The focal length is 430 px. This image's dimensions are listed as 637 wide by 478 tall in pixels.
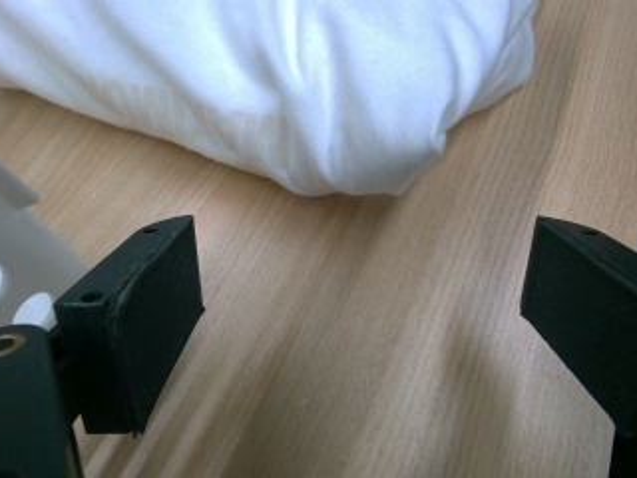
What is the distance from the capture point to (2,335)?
0.212 feet

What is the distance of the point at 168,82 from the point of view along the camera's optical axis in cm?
12.7

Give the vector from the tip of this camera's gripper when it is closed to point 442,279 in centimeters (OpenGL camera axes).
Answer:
(2.5, -1.0, -1.8)

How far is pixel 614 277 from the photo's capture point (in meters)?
0.07

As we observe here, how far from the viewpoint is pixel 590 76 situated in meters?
0.16

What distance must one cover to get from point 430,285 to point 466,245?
0.71 inches

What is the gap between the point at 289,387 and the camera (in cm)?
11.8

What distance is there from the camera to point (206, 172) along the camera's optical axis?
0.15m

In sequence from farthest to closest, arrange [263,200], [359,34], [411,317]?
[263,200] > [411,317] > [359,34]

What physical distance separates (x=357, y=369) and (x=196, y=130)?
8.6cm

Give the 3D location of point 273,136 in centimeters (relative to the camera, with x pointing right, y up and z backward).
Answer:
(-1.2, 2.8, -12.0)

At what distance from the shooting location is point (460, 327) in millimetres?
123

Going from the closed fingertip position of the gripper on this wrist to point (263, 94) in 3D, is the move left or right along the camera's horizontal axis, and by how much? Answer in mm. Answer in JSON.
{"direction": "left", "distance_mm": 27}

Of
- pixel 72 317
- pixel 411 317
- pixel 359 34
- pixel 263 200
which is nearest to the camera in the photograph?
pixel 72 317

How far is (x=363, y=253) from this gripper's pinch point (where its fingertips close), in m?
0.02

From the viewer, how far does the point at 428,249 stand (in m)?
0.13

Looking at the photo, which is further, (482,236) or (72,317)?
(482,236)

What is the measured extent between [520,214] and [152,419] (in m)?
0.12

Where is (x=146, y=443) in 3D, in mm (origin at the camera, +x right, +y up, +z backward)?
(-45, -54, -114)

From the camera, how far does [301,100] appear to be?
109mm

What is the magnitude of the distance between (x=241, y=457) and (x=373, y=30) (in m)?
0.11

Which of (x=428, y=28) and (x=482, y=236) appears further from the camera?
(x=482, y=236)

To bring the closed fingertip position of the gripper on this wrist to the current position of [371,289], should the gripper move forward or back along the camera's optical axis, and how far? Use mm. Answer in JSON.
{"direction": "forward", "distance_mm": 18}

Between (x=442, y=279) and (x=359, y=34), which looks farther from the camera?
(x=442, y=279)

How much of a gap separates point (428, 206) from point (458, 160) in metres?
0.02

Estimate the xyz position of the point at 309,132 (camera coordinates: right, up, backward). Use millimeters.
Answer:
(-2, 27, -110)
